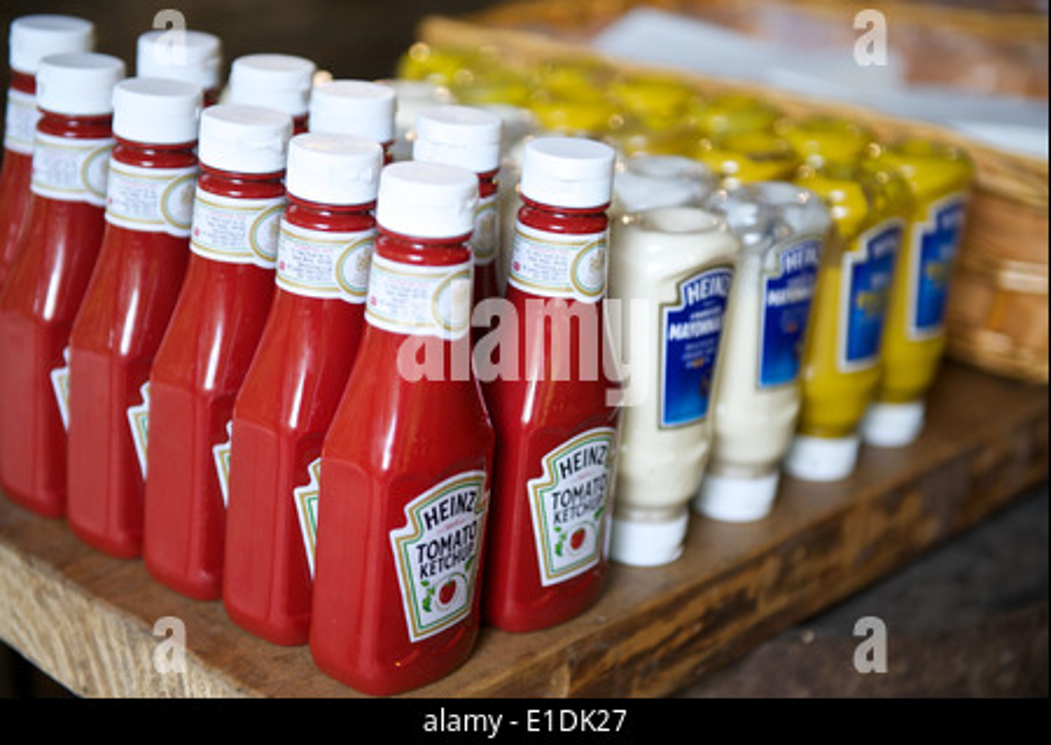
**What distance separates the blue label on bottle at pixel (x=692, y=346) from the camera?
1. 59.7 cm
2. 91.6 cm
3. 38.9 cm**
2.

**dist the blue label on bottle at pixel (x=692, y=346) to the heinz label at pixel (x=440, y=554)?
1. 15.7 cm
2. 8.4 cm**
1.

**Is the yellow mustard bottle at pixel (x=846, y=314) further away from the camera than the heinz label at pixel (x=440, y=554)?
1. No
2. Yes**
2.

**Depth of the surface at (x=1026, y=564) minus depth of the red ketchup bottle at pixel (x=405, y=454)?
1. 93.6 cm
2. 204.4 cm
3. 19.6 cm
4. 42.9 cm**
4.

